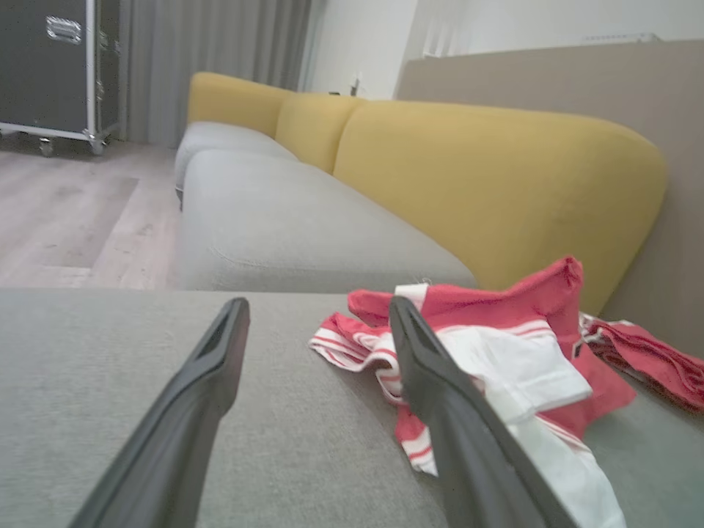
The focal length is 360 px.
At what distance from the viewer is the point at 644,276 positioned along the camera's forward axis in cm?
82.8

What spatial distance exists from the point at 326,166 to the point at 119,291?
144.0cm

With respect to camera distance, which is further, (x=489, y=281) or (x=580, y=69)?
(x=580, y=69)

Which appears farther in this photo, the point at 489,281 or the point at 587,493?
the point at 489,281

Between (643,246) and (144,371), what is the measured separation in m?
0.994

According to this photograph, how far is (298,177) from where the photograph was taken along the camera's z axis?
3.622 feet

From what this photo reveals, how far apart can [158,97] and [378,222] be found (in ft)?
9.644

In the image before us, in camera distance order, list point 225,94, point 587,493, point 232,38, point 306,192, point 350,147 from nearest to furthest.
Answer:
point 587,493 < point 306,192 < point 350,147 < point 225,94 < point 232,38

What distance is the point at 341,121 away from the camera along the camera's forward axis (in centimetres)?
160.2

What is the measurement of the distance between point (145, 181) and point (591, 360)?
2.178m

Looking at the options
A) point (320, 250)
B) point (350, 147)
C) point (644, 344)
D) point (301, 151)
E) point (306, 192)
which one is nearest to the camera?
point (644, 344)

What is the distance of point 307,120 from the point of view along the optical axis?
1936 mm

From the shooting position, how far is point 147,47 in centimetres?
273.4

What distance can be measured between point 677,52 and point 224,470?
3.752 ft

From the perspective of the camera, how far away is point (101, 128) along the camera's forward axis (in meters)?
2.079

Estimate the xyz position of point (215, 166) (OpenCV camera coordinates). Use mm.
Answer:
(-411, -297, 1066)

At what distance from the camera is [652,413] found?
35.5 cm

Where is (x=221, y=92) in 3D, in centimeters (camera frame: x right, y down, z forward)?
(-87.2, -115.1, 237.1)

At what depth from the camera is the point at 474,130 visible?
90.1 cm

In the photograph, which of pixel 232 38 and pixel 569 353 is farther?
pixel 232 38

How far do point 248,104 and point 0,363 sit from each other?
8.425 ft

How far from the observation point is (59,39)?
1722mm

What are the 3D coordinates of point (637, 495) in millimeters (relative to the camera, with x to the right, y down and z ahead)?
(199, 161, 251)
